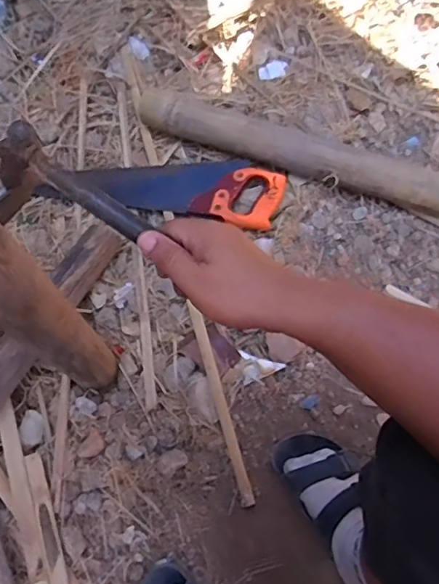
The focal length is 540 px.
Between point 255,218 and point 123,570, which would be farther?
point 255,218

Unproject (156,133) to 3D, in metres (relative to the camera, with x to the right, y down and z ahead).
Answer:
(-0.121, -0.304, 1.036)

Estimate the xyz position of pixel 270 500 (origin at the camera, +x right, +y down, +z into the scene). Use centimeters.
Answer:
(7.7, 31.3, 81.3)

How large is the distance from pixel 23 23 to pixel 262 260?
3.466 feet

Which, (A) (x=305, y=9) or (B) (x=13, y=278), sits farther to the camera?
(A) (x=305, y=9)

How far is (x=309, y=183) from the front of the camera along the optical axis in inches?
38.80

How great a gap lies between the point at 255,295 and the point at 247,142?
0.617 meters

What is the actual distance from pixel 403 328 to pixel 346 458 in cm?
49.4

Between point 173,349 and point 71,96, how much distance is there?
22.62 inches

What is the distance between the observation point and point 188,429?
83.2 centimetres

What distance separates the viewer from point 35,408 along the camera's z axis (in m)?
0.854

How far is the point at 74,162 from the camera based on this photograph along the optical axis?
1.030 meters

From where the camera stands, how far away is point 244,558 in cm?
78.5

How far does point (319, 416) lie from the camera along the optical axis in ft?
2.787

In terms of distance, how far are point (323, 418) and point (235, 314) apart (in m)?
0.505

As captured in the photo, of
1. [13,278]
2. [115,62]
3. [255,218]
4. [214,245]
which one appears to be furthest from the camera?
[115,62]

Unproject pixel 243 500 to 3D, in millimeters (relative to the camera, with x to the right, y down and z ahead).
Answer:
(35, 307, 793)

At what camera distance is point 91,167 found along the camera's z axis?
3.377ft

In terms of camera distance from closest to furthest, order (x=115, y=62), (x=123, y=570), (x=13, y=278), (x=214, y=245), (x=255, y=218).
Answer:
1. (x=214, y=245)
2. (x=13, y=278)
3. (x=123, y=570)
4. (x=255, y=218)
5. (x=115, y=62)

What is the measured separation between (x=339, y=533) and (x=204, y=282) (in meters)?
0.480

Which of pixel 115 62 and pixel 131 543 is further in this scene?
pixel 115 62

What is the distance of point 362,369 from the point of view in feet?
1.261

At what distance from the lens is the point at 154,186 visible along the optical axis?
98.2 centimetres
